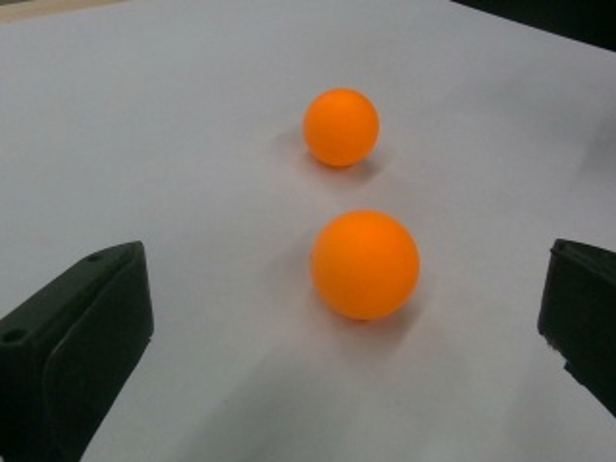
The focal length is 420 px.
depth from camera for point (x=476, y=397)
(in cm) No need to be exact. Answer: 15 centimetres.
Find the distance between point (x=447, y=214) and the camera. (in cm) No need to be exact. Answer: 22 centimetres.
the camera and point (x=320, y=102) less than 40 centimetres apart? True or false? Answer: True.
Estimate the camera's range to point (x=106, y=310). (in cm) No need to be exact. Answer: 7 centimetres.
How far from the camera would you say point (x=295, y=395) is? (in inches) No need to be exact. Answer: 6 inches.
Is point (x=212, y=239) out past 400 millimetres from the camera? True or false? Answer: False.
